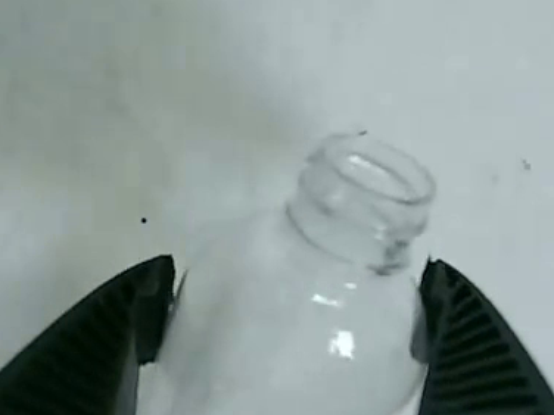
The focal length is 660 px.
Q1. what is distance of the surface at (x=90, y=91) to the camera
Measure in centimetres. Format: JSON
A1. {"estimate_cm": 14.5}

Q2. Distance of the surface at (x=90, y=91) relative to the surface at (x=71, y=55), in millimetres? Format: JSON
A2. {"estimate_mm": 9}

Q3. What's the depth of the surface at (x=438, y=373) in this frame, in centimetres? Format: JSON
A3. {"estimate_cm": 10.3}

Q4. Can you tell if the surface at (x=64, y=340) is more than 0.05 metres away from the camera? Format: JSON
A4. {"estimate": true}

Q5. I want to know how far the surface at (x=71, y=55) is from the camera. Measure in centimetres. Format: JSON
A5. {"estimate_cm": 14.2}

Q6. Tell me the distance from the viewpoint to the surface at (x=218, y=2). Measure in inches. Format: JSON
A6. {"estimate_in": 5.7}

